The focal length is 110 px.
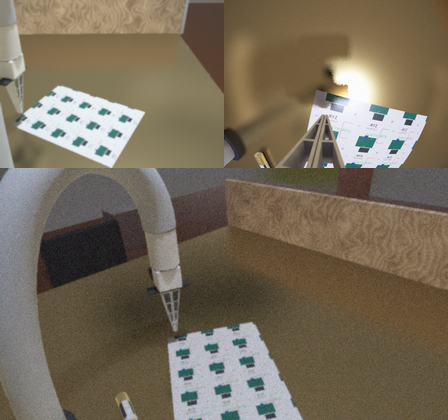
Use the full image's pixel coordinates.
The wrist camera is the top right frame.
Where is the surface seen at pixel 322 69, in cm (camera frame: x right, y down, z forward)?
(-1.7, -1.9, 14.2)

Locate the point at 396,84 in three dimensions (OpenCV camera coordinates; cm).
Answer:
(8.8, 0.1, 14.3)

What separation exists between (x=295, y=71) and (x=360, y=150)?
160mm

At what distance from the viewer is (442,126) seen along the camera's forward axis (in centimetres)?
15.2

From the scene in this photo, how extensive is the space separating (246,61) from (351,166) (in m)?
0.267

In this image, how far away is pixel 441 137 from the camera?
155mm

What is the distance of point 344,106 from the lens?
14.7cm

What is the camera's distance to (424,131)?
15.2cm

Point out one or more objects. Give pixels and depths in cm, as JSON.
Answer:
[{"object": "battery", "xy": [261, 160], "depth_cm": 14.4}]

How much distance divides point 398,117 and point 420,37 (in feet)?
0.465

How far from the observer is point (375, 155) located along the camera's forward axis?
156 mm

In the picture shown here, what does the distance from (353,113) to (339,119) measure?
0.023 meters

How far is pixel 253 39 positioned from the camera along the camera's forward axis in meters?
0.137

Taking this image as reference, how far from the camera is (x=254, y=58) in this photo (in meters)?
0.141

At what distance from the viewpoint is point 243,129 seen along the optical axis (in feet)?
0.510

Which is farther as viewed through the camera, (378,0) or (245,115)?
(245,115)
